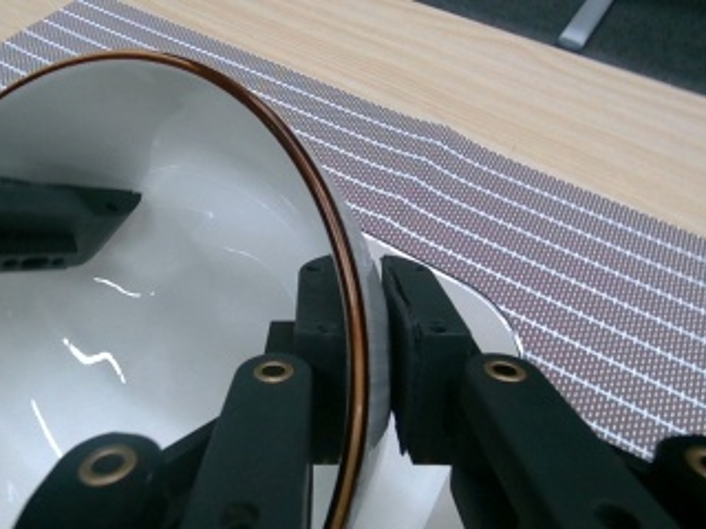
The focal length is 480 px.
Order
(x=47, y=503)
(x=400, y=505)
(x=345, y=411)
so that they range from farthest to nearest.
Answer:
1. (x=400, y=505)
2. (x=345, y=411)
3. (x=47, y=503)

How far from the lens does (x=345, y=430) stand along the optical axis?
0.221 ft

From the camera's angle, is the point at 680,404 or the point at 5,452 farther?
the point at 680,404

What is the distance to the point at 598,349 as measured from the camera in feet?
0.57

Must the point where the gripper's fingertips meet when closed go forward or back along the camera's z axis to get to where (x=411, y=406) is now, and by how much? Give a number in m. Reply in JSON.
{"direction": "back", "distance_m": 0.039}

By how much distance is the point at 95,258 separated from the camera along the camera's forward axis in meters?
0.12

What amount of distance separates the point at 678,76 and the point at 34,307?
1698 millimetres

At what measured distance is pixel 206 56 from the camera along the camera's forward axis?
0.814 feet

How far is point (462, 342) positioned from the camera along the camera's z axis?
73 mm

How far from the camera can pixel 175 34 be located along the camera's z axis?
0.26 m

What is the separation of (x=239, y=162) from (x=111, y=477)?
6.8cm

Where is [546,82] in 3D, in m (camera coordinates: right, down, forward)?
(0.101, -0.096, 0.260)

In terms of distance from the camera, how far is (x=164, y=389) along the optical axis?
0.445ft

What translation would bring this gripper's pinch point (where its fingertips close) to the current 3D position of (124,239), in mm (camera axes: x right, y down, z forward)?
(-60, -13, 8)

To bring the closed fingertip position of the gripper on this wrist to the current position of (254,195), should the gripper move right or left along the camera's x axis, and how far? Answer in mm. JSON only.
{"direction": "left", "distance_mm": 23}

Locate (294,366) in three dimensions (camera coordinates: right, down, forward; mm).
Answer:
(-8, 14, 67)

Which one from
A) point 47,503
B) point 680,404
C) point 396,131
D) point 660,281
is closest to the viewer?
point 47,503

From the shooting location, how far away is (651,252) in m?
0.20

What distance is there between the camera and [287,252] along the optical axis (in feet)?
0.38

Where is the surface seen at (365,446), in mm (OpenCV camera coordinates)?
(2, 25, 66)

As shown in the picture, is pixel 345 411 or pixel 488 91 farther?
pixel 488 91

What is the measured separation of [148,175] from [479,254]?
12.9 centimetres

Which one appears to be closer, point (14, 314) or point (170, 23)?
point (14, 314)

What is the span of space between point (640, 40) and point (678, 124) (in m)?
1.53

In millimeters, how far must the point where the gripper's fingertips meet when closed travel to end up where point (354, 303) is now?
42

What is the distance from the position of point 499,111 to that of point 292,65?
0.11 meters
